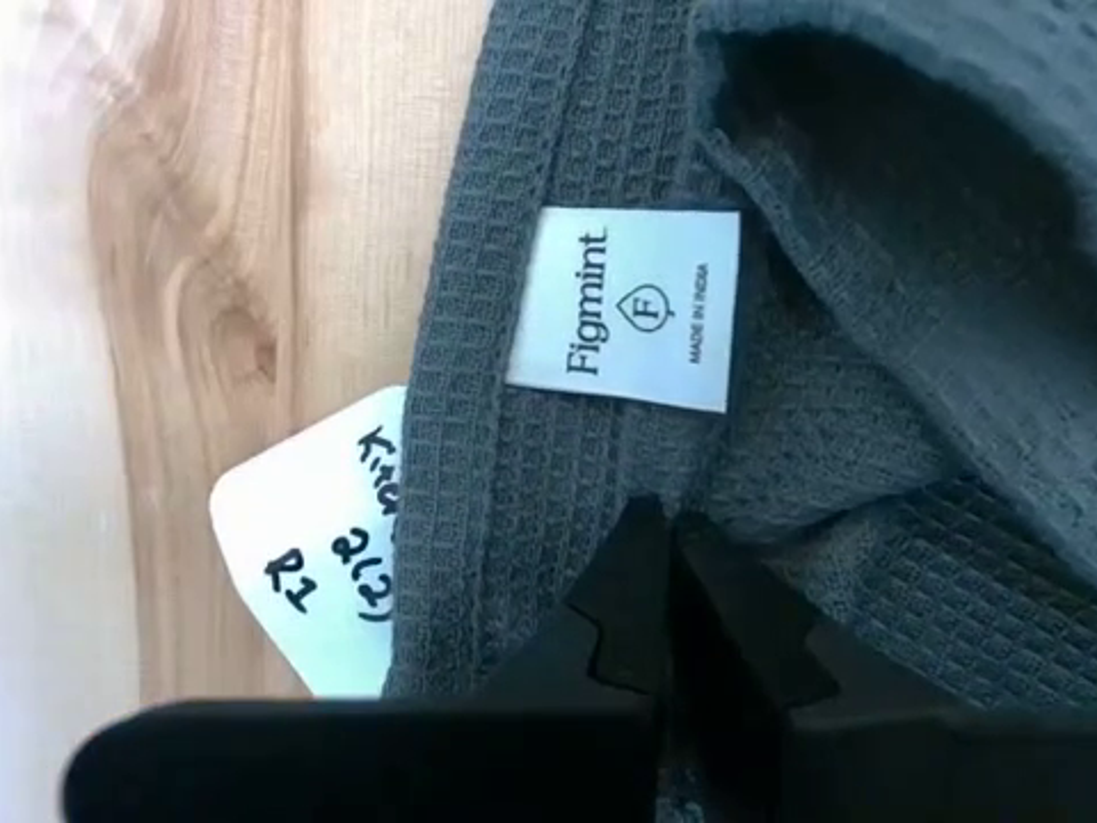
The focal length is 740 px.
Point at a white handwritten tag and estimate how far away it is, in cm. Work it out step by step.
Pixel: (323, 570)
Opposite edges: (216, 533), (391, 542)
Apparent span = √((391 − 216)² + (542 − 533)²) = 175 px
True span ≈ 2.6 cm
Distance = focal length × true span ÷ apparent span = 740 × 2.6 ÷ 175 = 11.0 cm
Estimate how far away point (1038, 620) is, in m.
0.102
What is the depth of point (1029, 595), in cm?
10.2
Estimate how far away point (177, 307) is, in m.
0.106
